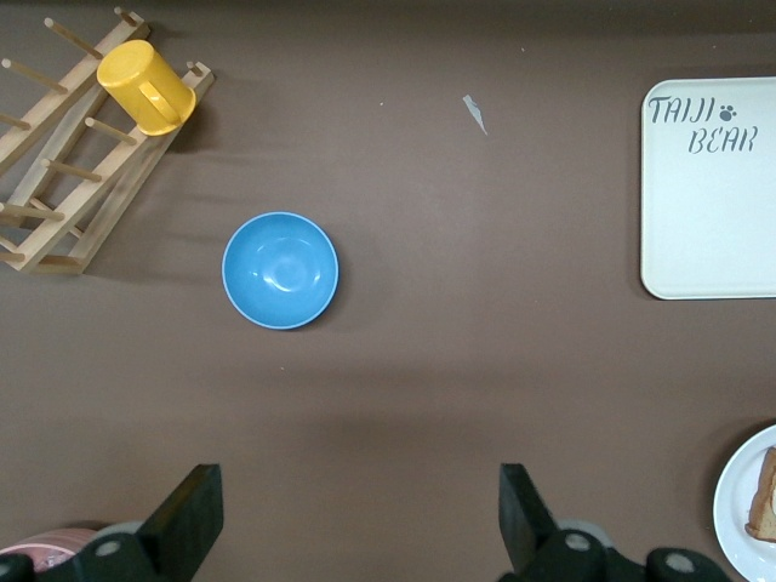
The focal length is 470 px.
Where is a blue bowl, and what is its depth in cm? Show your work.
Location: (281, 267)
Opposite edges: (280, 212), (280, 329)
Apparent size = 329 - 212 = 117 px
Physical size: about 13.6 cm
Depth = focal length * physical size / apparent size = 470 * 13.6 / 117 = 54.6 cm
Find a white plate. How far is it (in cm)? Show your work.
Location: (707, 127)
Opposite edges: (708, 80), (708, 297)
Apparent size = 297 - 80 = 217 px
Physical size: about 26.1 cm
Depth = focal length * physical size / apparent size = 470 * 26.1 / 217 = 56.5 cm
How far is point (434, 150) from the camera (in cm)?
57.2
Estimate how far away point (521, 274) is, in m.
0.576
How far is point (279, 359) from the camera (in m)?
0.589
